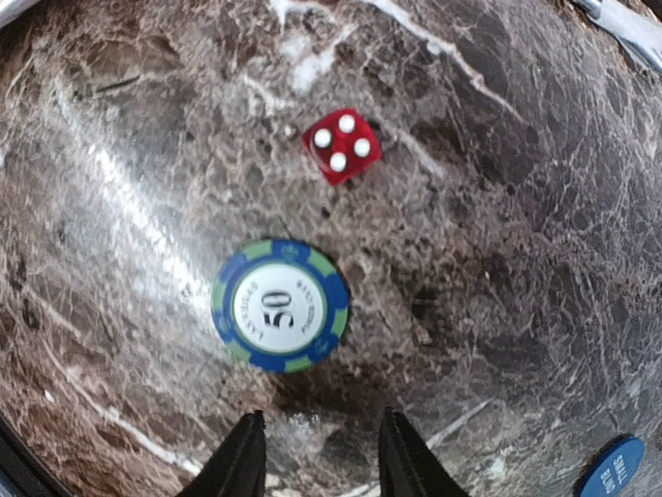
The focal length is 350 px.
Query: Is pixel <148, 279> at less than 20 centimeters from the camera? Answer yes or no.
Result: Yes
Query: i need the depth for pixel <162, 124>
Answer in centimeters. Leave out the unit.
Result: 9.5
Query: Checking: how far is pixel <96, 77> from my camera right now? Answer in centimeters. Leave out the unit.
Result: 9.2
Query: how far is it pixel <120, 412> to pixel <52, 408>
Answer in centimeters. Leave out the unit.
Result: 3.7
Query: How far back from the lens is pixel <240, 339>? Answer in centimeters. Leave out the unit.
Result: 10.2
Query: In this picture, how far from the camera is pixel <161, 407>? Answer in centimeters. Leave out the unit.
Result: 10.6
